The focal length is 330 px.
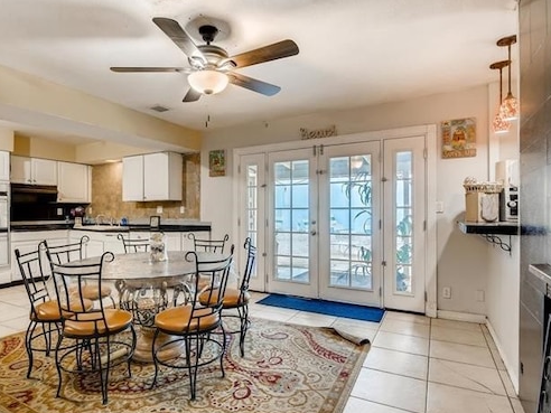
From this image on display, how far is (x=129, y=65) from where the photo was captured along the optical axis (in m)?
2.85

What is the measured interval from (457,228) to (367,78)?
1876mm

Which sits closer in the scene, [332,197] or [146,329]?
[146,329]

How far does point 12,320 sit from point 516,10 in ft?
17.1

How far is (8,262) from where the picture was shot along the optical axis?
16.1 ft

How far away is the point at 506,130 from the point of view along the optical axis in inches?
118

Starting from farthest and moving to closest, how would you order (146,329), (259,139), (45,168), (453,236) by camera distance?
1. (45,168)
2. (259,139)
3. (453,236)
4. (146,329)

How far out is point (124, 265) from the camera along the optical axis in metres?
2.62

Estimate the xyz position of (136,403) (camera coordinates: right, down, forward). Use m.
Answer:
(-0.87, 1.23, 1.97)

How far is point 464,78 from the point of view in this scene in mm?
3489

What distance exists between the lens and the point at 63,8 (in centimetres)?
204

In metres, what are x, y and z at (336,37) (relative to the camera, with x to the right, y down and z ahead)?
(0.44, -1.25, 2.57)

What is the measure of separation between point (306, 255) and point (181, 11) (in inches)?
128

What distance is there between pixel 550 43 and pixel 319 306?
331 centimetres

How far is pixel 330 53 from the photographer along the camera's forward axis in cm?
281

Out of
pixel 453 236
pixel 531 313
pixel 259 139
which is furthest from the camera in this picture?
pixel 259 139

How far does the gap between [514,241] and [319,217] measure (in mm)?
2254

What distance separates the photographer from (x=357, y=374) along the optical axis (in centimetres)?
248

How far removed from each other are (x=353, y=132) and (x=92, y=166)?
5.27m

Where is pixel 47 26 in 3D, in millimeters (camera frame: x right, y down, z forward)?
(-1589, -1256, 2222)

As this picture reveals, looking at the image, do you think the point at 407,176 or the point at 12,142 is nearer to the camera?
the point at 407,176

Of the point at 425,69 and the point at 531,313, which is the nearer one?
the point at 531,313

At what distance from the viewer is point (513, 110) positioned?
8.69 ft
